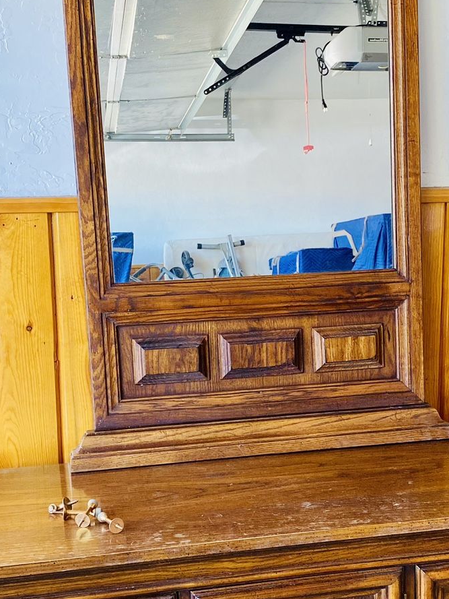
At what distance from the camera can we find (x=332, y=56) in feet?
5.44

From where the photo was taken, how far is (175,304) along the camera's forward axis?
164 cm

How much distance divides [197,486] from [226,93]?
74cm

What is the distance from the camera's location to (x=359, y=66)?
168cm

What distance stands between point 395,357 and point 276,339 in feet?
0.84

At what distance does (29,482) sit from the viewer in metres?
1.60

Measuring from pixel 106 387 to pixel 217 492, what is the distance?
329mm

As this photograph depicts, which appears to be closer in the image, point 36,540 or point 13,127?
point 36,540

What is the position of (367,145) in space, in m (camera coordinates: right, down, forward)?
(0.29, -0.30, 1.68)

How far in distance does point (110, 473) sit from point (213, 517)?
34 centimetres

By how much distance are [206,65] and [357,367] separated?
658 millimetres

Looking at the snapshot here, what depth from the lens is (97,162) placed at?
1.60 meters

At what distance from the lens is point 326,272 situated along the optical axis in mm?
1675

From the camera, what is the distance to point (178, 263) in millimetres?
1637

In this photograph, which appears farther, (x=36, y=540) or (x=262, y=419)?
(x=262, y=419)

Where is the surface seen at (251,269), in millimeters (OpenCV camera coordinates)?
(54, -58, 1654)

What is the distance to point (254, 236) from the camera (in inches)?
64.8

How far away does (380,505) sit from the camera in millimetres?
1362

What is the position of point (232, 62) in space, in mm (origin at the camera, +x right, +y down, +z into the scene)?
(17, -446, 1621)

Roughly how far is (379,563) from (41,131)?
1.03m

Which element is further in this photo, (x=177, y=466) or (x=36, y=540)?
(x=177, y=466)
